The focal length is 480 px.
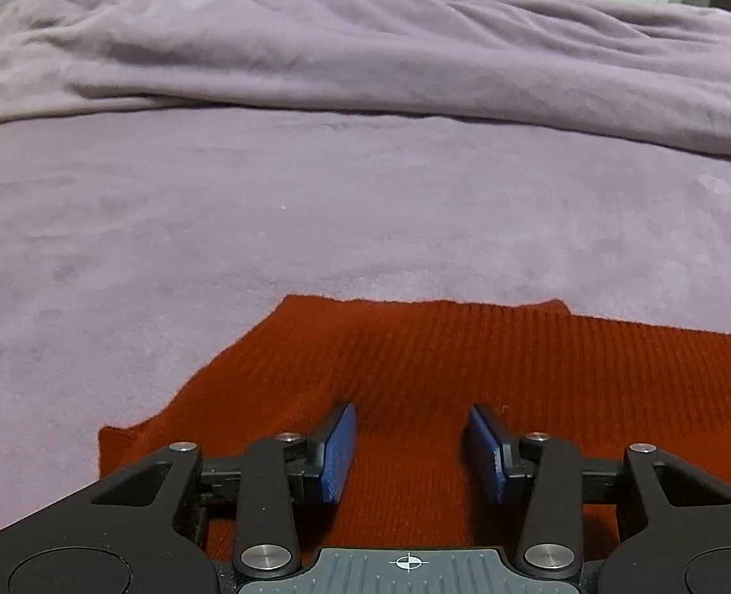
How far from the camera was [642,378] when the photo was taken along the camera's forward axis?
147 mm

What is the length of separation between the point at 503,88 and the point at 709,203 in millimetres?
238

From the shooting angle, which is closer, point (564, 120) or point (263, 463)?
point (263, 463)

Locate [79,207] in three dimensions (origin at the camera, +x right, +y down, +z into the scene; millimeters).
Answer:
(-207, -64, 298)

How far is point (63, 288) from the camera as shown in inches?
8.85

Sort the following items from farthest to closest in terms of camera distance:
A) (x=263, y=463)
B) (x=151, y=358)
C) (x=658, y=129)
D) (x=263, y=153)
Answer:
(x=658, y=129) → (x=263, y=153) → (x=151, y=358) → (x=263, y=463)

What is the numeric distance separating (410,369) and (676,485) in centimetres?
9.3

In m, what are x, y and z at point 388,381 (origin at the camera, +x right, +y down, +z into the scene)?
(0.007, 0.027, 0.152)

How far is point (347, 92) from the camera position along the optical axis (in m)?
0.462

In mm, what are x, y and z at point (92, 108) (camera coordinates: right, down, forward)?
(-339, -228, 490)

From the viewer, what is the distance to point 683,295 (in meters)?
0.240

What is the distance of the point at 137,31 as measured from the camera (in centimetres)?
51.1

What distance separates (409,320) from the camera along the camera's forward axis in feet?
0.552

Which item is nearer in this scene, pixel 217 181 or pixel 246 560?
pixel 246 560

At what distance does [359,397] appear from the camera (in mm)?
149

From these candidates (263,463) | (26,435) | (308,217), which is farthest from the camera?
(308,217)

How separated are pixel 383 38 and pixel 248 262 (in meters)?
0.379

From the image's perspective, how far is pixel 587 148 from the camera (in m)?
0.426

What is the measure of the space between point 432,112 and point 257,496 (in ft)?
1.494

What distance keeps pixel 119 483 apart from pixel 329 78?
466 mm

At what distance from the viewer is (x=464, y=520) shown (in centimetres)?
12.2

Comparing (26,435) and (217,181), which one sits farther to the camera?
(217,181)

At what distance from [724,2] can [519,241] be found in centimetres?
373.6
